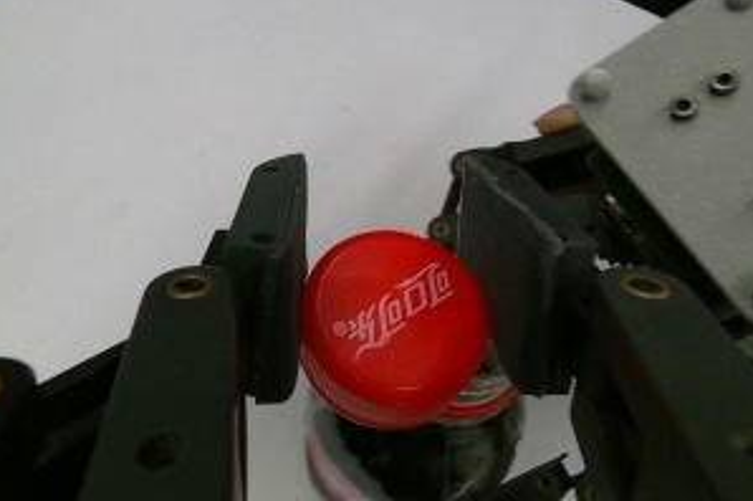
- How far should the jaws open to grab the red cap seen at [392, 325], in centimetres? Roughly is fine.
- Something like 3 centimetres.
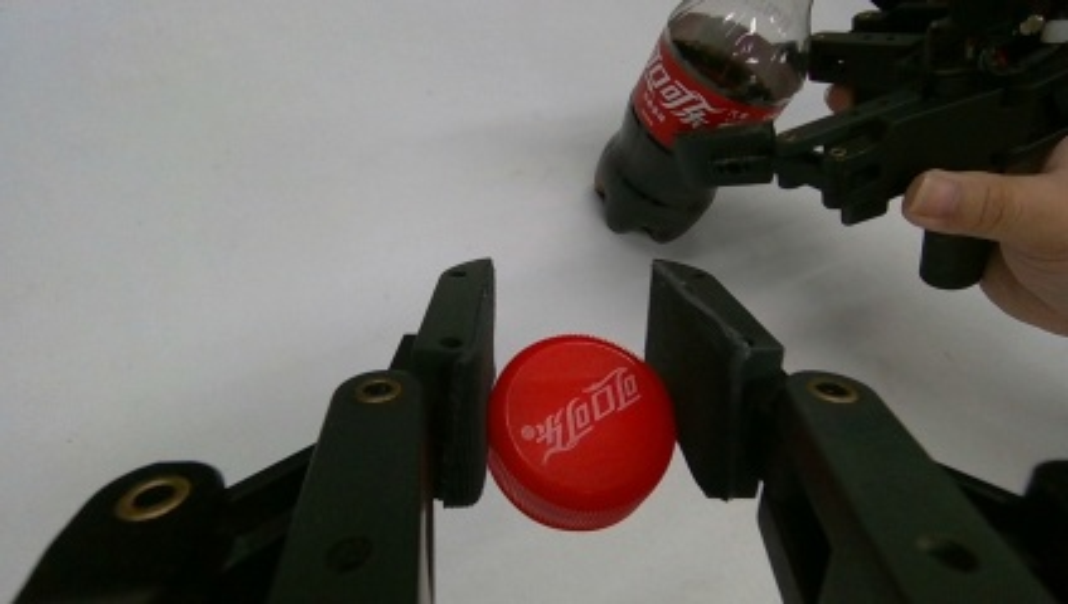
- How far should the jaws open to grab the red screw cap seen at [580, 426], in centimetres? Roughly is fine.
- Something like 3 centimetres.
